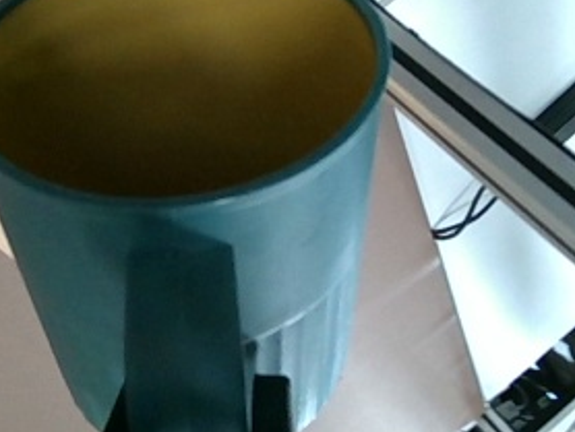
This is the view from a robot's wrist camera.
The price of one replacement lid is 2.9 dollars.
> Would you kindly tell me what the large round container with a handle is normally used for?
Holding drinks
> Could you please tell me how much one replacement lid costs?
2.9 dollars
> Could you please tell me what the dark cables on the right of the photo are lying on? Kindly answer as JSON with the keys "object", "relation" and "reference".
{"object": "dark cables", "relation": "on", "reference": "white surface"}
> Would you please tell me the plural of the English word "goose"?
Geese
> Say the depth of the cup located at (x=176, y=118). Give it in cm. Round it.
19 cm
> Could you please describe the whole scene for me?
A blue-green mug with a yellowish-brown interior is seen up close from above, with its handle facing the camera. Behind it are a pinkish-brown surface and a metal rail running diagonally. On the right there is a bright white area with some dark cables, and a dark object sits in the lower corner.
